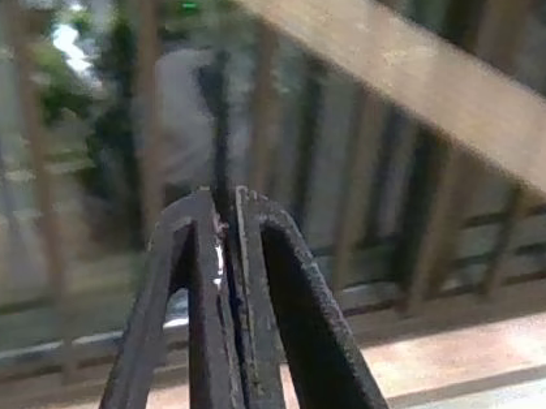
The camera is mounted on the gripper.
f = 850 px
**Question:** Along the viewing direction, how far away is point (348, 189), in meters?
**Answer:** 1.130 m from the camera.

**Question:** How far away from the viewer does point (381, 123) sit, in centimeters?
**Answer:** Close to 106.8 cm.

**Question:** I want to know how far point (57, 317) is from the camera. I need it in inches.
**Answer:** I'd estimate 44.0 in.

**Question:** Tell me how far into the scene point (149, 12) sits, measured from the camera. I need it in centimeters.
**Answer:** 83.8 cm.

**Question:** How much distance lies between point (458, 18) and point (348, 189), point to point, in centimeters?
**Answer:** It's about 25.6 cm.

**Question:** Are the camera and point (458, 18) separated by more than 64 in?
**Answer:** No.

